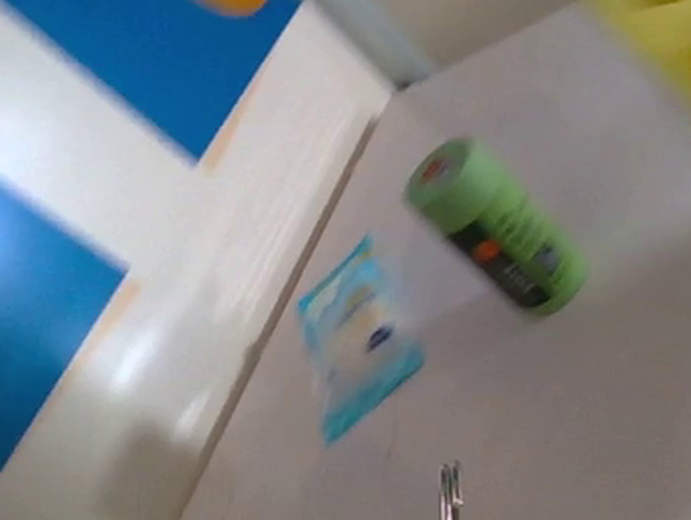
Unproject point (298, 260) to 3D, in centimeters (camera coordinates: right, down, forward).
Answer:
(-4.6, 0.2, 80.2)

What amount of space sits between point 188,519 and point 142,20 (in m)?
0.452

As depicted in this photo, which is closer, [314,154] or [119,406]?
[119,406]

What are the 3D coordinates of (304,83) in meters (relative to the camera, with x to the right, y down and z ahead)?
(-0.042, -0.189, 0.860)

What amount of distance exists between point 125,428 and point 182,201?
0.693 feet

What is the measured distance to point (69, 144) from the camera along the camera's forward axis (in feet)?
2.262

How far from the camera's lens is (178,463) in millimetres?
678

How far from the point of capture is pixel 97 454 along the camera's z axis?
0.641 m

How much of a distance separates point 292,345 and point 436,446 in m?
0.248

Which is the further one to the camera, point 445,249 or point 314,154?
point 314,154

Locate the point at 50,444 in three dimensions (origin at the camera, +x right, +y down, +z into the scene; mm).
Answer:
(-228, 144, 622)

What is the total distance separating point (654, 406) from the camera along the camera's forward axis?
34.7 centimetres

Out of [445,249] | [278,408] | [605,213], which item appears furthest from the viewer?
[278,408]

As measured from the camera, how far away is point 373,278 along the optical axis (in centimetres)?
60.4

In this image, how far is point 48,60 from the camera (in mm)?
696

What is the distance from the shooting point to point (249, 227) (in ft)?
2.550

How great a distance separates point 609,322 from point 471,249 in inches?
3.34

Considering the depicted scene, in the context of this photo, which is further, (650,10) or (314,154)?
(314,154)

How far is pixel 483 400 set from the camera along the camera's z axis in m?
0.441

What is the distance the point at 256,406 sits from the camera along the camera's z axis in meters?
0.653

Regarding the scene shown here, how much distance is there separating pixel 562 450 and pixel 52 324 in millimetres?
437

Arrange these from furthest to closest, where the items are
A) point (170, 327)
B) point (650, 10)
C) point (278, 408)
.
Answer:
1. point (170, 327)
2. point (278, 408)
3. point (650, 10)

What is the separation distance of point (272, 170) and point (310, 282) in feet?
0.465
